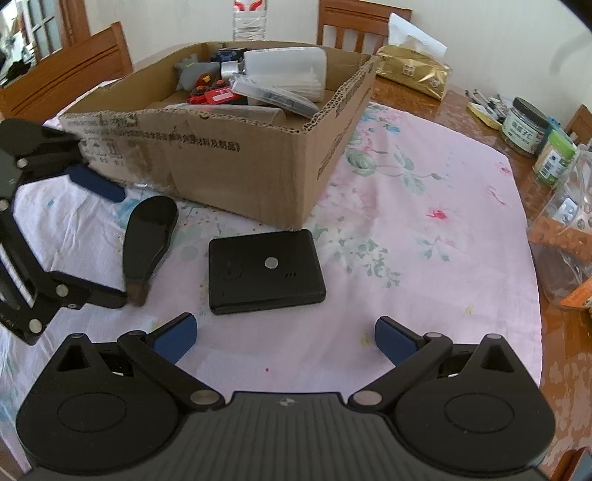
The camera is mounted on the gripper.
Q1. If a printed copy of the photo were rotated by 180 degrees once, where would the gold tissue pack be, right or left?
A1. Left.

Q2. If an object at the centre and the gold tissue pack were listed from right to left, would the gold tissue pack be listed before or after the centre object?
A2. Before.

